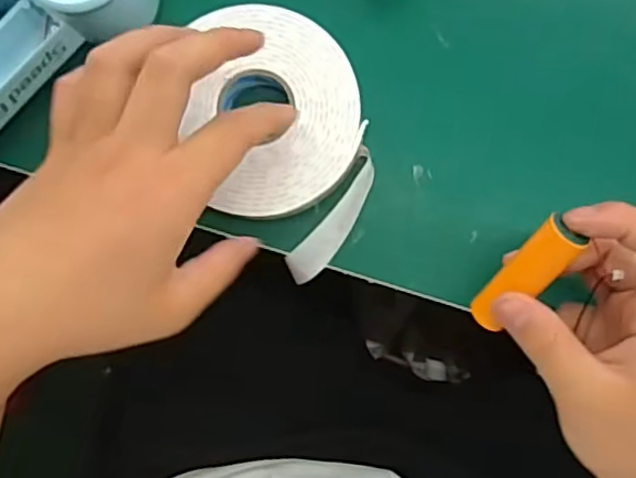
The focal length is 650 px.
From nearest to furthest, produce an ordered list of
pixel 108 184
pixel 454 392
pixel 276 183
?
1. pixel 108 184
2. pixel 276 183
3. pixel 454 392

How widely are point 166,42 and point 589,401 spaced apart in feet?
0.830

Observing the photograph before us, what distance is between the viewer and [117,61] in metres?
0.298

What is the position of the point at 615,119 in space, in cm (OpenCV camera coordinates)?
(18.0, -7.3, 37.7)

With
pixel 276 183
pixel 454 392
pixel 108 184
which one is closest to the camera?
pixel 108 184

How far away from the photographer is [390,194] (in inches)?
14.97

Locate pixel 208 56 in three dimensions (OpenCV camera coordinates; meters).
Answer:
(-0.048, -0.081, 0.299)

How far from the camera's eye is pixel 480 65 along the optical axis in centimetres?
38.1

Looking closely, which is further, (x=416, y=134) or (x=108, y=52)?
(x=416, y=134)

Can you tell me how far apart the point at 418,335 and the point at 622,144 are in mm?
349

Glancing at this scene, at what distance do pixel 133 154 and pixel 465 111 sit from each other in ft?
0.634

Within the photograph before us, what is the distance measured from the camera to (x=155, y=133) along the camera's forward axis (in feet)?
0.961

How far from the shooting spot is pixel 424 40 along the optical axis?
0.384m

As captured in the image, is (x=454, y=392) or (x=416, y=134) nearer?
(x=416, y=134)

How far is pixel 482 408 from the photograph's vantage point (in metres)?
0.644

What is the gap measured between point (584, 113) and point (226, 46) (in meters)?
0.216

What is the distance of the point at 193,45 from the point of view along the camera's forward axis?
297 millimetres

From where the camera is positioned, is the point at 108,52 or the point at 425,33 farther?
the point at 425,33

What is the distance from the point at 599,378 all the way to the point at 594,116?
0.561ft

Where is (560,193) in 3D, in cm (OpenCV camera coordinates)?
(14.6, -2.8, 37.8)

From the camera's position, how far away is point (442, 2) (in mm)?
384

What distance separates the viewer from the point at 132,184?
28.5 centimetres

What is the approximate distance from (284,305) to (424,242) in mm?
330
